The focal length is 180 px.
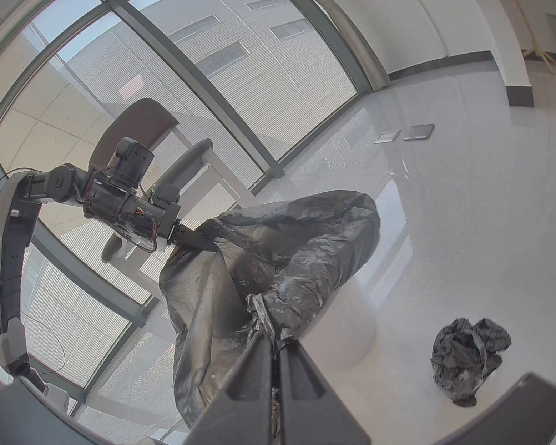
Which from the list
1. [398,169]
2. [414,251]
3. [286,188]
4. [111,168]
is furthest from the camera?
[286,188]

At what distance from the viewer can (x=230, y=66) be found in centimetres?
114.8

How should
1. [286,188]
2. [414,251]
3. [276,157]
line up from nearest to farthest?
[414,251]
[286,188]
[276,157]

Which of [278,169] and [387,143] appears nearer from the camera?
[387,143]

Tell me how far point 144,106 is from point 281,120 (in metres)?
1.077

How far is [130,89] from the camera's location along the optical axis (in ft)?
2.902

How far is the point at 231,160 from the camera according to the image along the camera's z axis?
1.281 meters

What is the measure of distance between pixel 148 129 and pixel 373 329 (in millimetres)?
922

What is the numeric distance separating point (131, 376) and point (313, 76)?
2.656m

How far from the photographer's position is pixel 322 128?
1.487 meters

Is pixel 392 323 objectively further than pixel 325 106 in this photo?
No

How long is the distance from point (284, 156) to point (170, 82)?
1.017 m

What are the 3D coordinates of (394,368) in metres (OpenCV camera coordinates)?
(0.204, 0.247, 0.226)

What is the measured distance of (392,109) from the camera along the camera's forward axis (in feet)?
3.227

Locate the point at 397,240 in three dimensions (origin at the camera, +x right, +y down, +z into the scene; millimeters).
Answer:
(298, 42, 408)

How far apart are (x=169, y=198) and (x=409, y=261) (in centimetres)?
48.0

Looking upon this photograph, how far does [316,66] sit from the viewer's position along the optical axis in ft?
4.770

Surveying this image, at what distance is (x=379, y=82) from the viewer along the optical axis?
4.805ft

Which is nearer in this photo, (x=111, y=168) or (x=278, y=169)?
(x=111, y=168)

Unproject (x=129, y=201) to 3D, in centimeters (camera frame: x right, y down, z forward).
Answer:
(-19.8, -3.1, 20.4)

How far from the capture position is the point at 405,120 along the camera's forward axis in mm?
795

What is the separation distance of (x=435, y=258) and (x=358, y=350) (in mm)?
250

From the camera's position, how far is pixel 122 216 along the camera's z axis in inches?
7.72
